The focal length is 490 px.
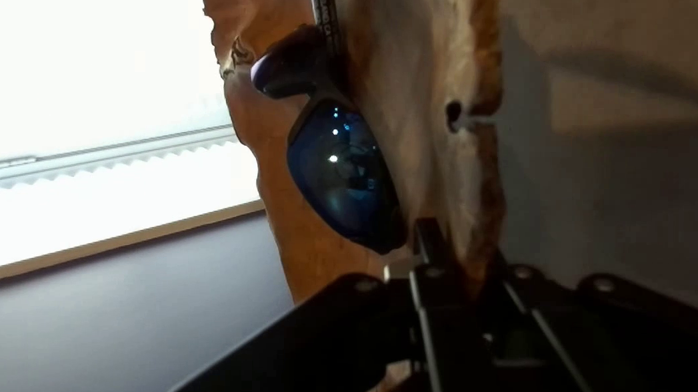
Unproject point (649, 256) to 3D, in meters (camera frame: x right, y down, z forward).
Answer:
(0.144, 0.029, 0.231)

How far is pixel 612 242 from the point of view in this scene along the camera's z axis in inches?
9.72

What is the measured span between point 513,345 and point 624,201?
0.151 m

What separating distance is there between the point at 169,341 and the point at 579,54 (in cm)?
47.4

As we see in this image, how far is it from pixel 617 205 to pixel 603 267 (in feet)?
0.127

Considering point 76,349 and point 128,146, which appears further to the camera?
point 128,146

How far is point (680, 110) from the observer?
0.200m

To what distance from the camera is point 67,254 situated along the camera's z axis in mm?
685

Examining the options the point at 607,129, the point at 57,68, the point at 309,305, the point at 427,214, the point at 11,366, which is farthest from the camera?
the point at 57,68

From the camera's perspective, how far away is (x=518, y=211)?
0.297 m

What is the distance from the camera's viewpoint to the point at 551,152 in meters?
0.263

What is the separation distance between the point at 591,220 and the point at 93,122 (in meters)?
1.637

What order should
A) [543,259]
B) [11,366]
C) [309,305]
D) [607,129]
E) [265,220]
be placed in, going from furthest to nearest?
[265,220] → [11,366] → [543,259] → [607,129] → [309,305]

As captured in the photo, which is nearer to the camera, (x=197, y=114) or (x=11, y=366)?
(x=11, y=366)

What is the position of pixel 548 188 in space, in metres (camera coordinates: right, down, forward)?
(0.112, -0.004, 0.271)

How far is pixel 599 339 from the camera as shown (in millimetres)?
93

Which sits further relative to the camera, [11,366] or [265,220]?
[265,220]

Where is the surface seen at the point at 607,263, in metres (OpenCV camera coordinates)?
(0.135, 0.036, 0.253)

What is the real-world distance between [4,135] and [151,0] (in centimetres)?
59.4

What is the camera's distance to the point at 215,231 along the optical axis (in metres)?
0.742

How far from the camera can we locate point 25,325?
56.1 centimetres

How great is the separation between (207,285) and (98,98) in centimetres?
119.8

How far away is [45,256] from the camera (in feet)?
2.219
